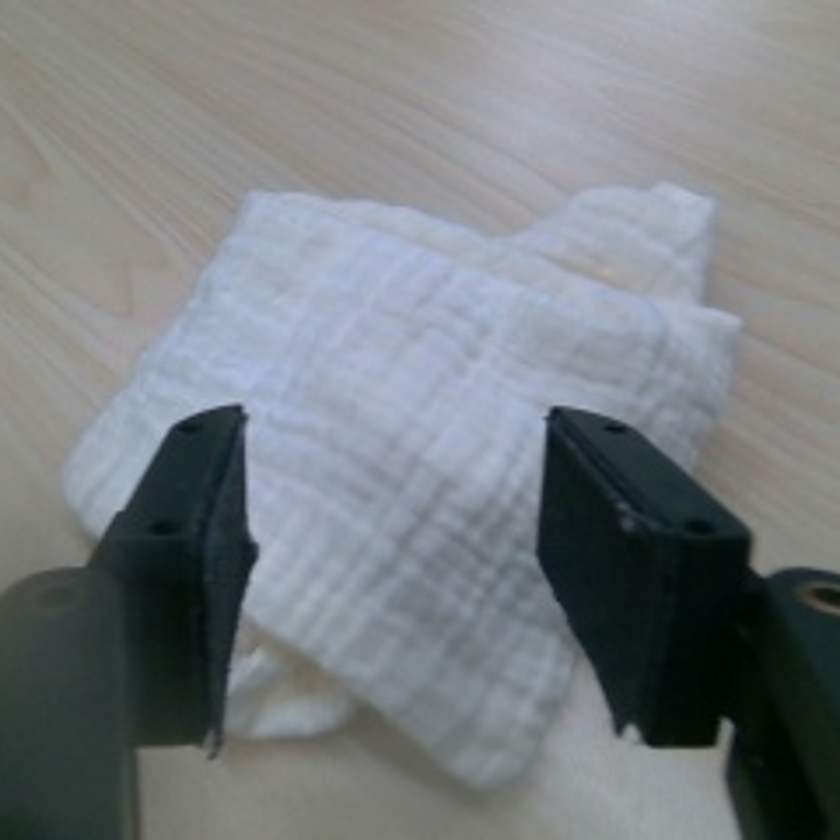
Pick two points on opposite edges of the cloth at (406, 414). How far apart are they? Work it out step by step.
Physical span ≈ 12.9 cm
Endpoints: (236, 733), (502, 236)
Apparent span = √((502 - 236)² + (733 - 236)²) = 564 px
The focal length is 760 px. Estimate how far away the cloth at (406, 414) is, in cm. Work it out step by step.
Depth = focal length × physical span / apparent span = 760 × 12.9 / 564 = 17.4 cm
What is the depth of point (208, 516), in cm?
7.7
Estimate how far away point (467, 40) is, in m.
0.302
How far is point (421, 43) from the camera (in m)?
0.305
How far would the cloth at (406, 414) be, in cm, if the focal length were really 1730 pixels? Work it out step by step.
Depth = focal length × physical span / apparent span = 1730 × 12.9 / 564 = 39.6 cm
